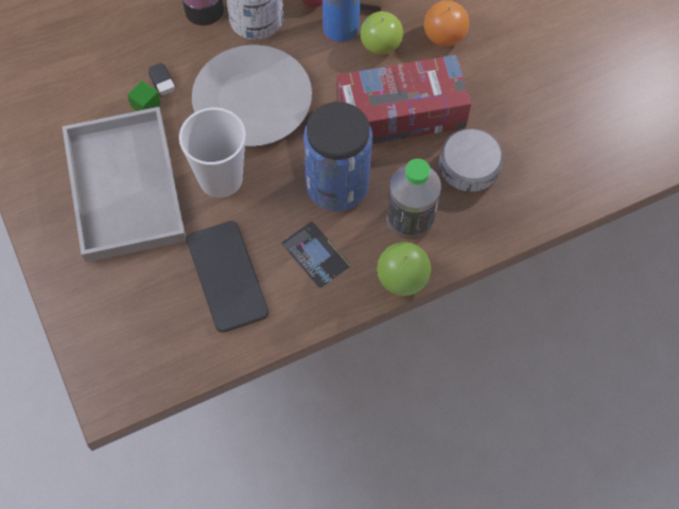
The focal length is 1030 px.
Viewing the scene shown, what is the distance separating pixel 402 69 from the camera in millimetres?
1446

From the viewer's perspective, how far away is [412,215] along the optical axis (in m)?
1.339

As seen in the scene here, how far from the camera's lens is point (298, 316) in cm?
135.5

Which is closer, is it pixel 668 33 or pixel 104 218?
pixel 104 218

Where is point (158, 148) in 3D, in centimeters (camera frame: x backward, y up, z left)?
(-145.7, 14.9, 25.6)

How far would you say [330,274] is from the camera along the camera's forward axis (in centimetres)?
138.0

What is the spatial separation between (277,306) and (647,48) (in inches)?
26.60

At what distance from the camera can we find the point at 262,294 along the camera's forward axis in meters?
1.360

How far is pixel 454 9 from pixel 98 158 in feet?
1.812

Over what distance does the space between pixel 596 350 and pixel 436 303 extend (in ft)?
1.044

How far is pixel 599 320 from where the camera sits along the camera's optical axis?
6.678 feet

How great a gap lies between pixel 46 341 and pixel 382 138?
903 mm

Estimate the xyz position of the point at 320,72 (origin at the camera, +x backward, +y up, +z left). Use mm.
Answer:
(-1517, 267, 27)

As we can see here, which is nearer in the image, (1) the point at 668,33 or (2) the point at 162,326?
(2) the point at 162,326

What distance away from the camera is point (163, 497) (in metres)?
1.881

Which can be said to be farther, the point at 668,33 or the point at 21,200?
the point at 668,33

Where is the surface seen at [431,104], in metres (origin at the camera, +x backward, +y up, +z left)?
(-1.422, 0.206, -0.126)

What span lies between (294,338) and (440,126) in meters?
0.372

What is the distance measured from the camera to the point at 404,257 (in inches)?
52.03

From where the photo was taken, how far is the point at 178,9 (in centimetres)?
156.5

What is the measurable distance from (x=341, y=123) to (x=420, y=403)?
81.0 cm
